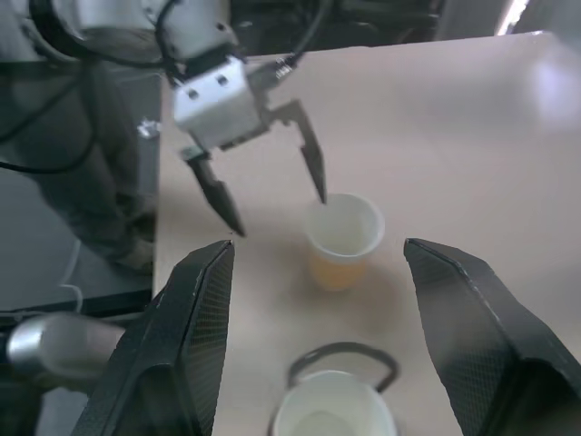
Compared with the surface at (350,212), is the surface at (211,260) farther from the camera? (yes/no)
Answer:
no
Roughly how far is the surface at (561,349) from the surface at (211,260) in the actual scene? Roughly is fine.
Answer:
3 inches
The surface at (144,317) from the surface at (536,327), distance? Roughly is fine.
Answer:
3 inches
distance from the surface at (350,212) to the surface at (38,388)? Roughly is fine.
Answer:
14 inches
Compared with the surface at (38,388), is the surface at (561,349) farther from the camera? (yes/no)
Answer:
no
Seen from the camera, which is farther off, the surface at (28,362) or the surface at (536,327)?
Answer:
the surface at (28,362)
